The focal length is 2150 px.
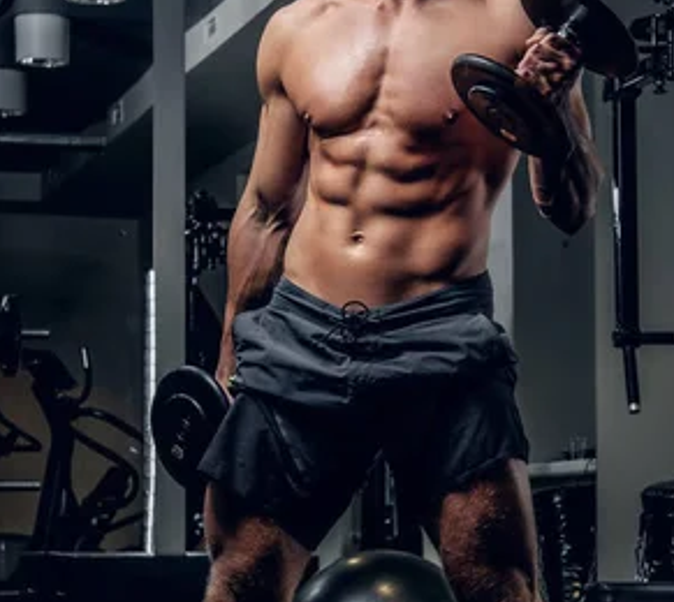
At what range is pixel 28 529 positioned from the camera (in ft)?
45.6

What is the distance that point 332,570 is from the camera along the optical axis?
507 cm

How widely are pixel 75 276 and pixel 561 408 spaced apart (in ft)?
20.2

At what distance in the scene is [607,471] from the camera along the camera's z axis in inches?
253

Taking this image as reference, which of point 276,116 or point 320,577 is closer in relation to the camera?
point 276,116

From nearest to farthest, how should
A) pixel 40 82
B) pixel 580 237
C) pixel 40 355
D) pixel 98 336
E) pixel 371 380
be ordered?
pixel 371 380 < pixel 40 355 < pixel 580 237 < pixel 40 82 < pixel 98 336

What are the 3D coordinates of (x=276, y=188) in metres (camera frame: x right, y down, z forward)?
(-0.08, -0.15, 2.92)

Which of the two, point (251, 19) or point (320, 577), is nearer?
point (320, 577)

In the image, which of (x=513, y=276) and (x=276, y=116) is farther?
(x=513, y=276)

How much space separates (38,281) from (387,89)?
11.3m

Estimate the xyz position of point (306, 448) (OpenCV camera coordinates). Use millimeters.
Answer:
(-39, 190, 2769)

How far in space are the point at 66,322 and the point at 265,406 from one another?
11.2 meters

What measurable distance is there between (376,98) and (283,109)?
0.16m

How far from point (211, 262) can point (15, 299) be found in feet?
2.98

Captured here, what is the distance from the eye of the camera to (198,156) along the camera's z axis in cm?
1250

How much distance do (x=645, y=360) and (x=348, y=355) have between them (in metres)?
3.83

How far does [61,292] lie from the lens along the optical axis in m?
13.9

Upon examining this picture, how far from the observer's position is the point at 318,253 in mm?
2824

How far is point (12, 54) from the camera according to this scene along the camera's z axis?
10.7 m

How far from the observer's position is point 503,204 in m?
8.66

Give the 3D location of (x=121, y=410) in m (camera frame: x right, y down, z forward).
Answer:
(-1.39, 0.71, 13.94)

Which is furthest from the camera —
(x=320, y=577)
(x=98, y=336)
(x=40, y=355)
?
(x=98, y=336)

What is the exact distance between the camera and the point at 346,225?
2810mm
